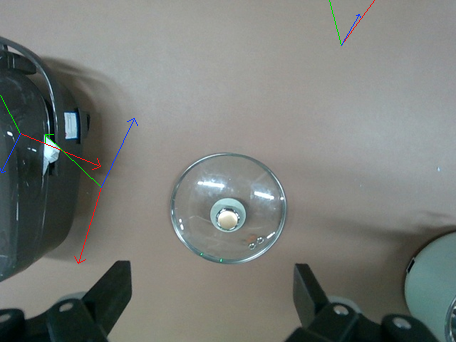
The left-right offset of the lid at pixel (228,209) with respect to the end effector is 0.6cm right.
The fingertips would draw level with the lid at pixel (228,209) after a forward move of 36.2cm.
